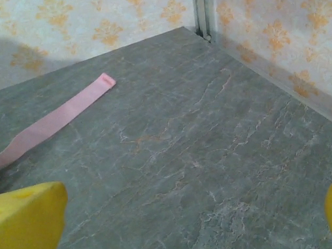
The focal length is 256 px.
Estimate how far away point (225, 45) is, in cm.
56.9
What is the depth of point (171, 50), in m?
0.49
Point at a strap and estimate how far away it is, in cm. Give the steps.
Location: (50, 125)
Edge pixels: (40, 118), (52, 135)
Apparent span = sqrt((52 - 40)**2 + (135 - 118)**2) = 21 px
Physical span ~ 2.6 cm
Depth = focal length * physical span / apparent span = 256 * 2.6 / 21 = 31.7 cm
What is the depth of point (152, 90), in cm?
39.4
